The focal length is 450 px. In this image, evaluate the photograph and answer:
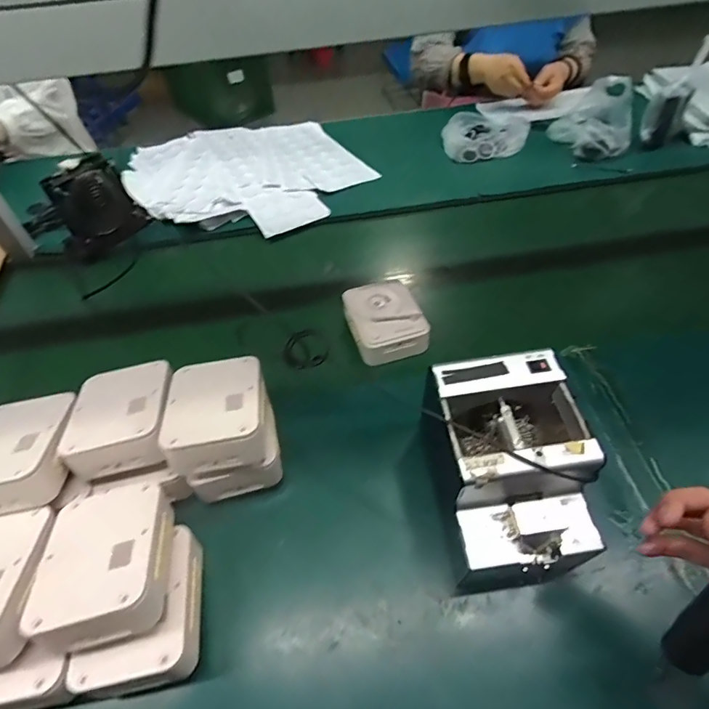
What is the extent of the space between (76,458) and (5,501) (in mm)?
73

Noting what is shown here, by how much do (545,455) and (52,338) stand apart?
77.3cm

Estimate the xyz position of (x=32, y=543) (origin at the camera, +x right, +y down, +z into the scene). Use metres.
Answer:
(-0.297, 0.175, 0.419)

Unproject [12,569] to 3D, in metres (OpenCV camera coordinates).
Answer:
(-0.298, 0.188, 0.397)

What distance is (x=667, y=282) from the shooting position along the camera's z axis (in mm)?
870

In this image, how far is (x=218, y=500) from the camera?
50.8 cm

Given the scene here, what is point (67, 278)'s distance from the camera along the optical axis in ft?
2.683

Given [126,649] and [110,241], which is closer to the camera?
[126,649]

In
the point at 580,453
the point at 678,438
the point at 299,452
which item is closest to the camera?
the point at 580,453

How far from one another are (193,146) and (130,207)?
295mm

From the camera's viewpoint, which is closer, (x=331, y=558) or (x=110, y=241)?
(x=331, y=558)

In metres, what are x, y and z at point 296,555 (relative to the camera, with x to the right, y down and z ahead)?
(-0.063, 0.220, 0.497)

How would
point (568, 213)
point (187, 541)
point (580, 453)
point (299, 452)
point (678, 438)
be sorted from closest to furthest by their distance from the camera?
point (580, 453) < point (187, 541) < point (299, 452) < point (678, 438) < point (568, 213)

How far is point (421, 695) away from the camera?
42.8 cm

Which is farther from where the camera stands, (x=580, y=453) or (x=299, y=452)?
(x=299, y=452)

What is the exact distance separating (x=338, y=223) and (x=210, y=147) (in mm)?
412

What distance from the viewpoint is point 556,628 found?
0.440 meters

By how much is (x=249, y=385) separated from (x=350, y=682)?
0.308 meters

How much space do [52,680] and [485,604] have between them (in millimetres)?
394

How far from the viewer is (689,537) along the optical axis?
351 millimetres

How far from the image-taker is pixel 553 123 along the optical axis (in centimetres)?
102.2

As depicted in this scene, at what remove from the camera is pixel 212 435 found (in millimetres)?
442

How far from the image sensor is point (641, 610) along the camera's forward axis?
0.450 m
